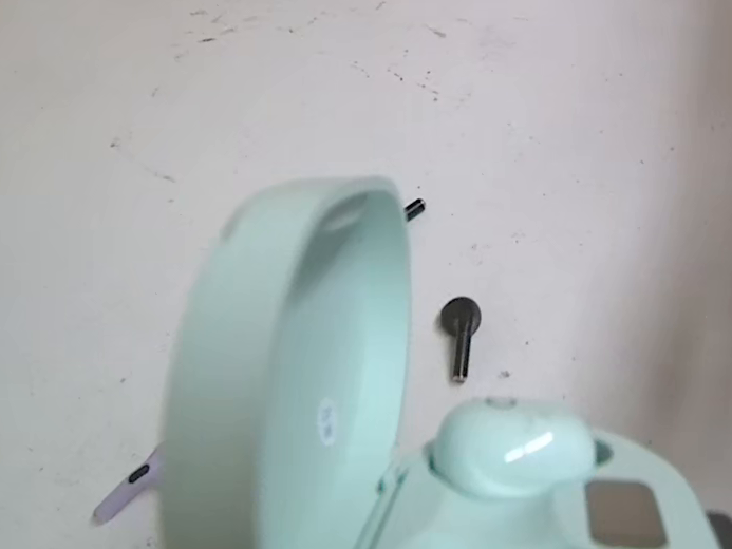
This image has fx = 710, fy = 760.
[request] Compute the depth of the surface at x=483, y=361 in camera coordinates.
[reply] ~28.6 centimeters
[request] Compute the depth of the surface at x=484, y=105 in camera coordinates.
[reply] ~38.1 centimeters
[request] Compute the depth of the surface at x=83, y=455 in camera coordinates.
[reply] ~31.3 centimeters
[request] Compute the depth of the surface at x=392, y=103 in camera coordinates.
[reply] ~39.9 centimeters
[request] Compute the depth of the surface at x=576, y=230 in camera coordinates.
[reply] ~31.2 centimeters
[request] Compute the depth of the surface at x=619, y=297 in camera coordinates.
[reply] ~28.5 centimeters
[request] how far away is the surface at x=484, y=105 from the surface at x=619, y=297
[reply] ~14.2 centimeters
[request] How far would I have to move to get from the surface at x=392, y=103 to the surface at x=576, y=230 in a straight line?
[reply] ~13.9 centimeters
